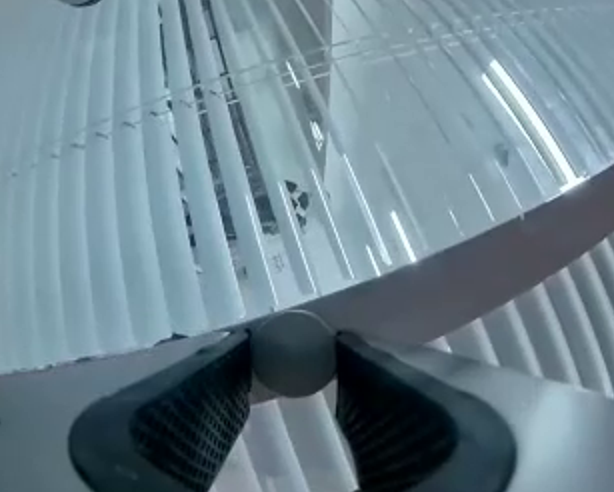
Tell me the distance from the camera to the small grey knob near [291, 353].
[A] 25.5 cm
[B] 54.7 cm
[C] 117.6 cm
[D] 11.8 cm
D
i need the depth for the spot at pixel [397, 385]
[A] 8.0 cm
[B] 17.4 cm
A
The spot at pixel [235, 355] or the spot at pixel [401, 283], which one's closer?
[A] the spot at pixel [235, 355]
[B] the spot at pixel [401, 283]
A
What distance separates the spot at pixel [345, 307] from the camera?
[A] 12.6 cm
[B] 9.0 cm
A
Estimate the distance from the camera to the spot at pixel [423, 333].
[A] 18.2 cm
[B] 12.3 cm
B
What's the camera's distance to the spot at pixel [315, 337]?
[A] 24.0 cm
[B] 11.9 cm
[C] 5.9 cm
B
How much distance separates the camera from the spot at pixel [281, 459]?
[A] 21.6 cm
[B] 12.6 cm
B
